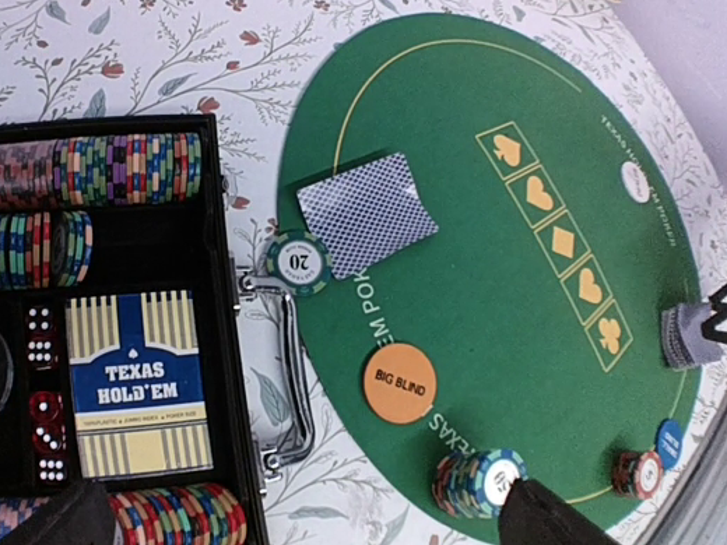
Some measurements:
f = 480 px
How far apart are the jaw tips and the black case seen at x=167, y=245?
around 18.4 centimeters

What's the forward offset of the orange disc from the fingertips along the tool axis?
around 16.5 centimeters

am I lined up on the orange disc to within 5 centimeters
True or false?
false

